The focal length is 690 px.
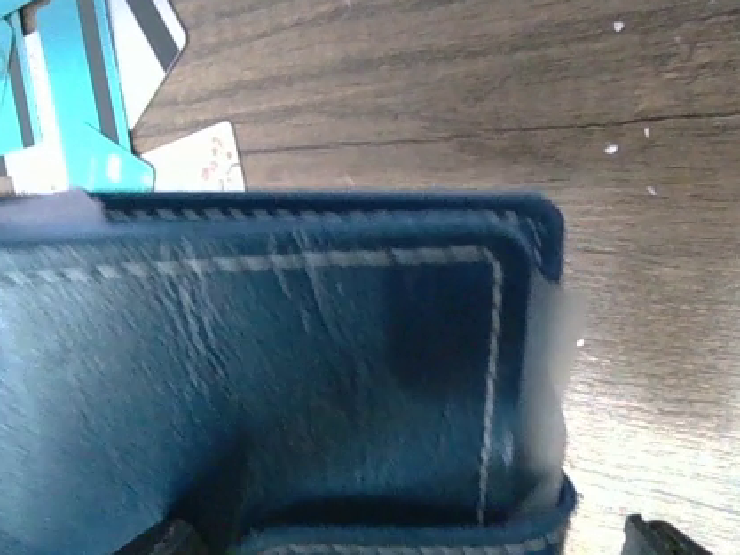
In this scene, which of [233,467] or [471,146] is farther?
[471,146]

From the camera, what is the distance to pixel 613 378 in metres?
0.173

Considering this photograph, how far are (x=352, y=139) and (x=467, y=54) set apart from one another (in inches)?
1.82

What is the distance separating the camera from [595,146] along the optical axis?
16.6 centimetres

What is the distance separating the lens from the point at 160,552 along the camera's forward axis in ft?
0.270

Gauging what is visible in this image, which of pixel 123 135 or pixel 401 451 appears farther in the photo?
pixel 123 135

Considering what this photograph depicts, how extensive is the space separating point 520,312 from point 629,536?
42mm

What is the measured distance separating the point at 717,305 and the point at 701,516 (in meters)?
0.054

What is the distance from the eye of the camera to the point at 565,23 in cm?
16.5

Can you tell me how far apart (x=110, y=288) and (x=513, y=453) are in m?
0.050

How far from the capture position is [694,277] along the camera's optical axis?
15.6 centimetres

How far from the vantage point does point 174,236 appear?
75 millimetres

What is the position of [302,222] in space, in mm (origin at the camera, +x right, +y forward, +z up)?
(-7, 76, 6)

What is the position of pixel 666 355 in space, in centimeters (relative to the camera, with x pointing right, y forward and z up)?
(7.2, 16.3, -1.9)

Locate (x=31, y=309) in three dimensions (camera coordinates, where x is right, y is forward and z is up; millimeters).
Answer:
(-37, 78, -4)

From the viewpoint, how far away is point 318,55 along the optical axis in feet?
0.710

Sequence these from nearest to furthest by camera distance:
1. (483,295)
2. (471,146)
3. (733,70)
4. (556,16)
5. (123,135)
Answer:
(483,295) → (733,70) → (556,16) → (471,146) → (123,135)

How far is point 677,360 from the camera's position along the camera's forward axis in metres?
0.161

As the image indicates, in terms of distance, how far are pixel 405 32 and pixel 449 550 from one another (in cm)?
15.0

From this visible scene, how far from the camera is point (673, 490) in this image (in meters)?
0.167

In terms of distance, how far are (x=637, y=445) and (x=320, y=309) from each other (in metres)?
0.127

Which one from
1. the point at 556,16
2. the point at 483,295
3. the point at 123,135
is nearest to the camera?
the point at 483,295
